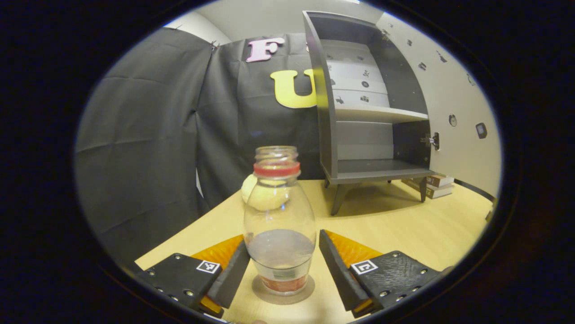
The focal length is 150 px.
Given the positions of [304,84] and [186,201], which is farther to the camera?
[304,84]

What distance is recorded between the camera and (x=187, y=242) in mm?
244

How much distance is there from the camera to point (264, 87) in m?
0.74

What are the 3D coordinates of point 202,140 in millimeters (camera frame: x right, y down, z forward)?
(-503, -155, 737)

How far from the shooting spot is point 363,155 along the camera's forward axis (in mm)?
587

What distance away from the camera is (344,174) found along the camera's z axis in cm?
38.2

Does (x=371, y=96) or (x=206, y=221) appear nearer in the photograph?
(x=206, y=221)

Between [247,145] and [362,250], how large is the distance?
2.545ft

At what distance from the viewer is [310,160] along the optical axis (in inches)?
29.73

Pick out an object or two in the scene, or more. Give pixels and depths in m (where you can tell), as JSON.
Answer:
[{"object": "bottle", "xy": [280, 225], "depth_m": 0.095}, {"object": "coaster", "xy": [283, 295]}]

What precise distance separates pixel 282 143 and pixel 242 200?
1.323ft

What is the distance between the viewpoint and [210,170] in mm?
772

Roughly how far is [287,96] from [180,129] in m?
0.64

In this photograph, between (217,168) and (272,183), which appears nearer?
(272,183)

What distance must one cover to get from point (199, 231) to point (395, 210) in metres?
0.61

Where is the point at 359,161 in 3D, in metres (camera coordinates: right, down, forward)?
(0.299, -0.008, 0.538)

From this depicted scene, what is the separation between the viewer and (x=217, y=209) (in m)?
0.45

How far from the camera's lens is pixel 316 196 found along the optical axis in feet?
1.79
